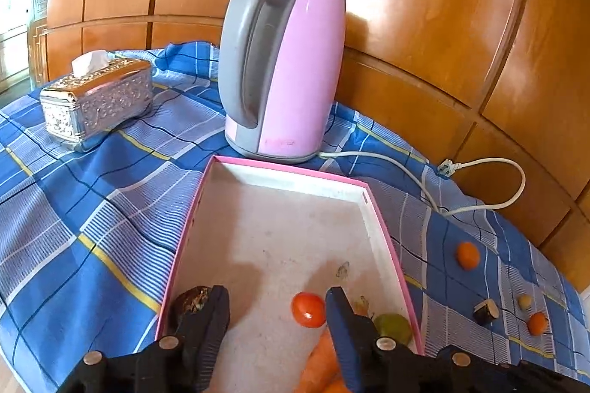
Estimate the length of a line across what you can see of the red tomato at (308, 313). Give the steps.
Physical size ~ 2.7 cm
Opposite edges: (308, 292), (308, 328)
Size in pixels = 328 - 292 = 36 px
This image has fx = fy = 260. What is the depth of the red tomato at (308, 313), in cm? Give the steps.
Distance from the camera = focal length * physical size / size in pixels = 260 * 2.7 / 36 = 19.5 cm
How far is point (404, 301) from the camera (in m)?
0.198
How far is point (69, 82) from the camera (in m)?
0.246
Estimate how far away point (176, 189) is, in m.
0.276
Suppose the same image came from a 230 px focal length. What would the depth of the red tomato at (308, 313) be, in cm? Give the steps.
Distance from the camera = focal length * physical size / size in pixels = 230 * 2.7 / 36 = 17.2 cm
